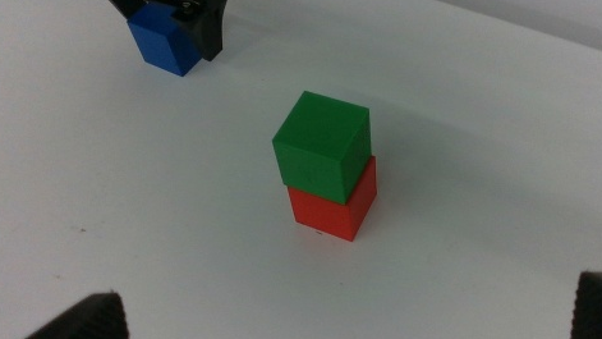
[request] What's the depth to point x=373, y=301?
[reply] 0.412 m
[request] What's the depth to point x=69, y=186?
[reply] 0.504 m
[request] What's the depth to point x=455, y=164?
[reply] 0.472 m
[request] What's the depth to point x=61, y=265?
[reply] 0.461 m
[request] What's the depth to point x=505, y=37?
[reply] 0.552 m
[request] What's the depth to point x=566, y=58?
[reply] 0.530 m
